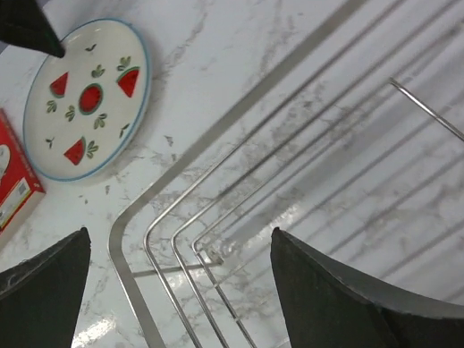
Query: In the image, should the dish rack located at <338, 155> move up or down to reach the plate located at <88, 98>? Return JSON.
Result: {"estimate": "up"}
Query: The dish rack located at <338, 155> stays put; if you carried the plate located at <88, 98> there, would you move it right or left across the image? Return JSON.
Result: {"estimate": "right"}
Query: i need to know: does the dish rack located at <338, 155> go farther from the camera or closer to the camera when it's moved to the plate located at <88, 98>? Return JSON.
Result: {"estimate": "farther"}
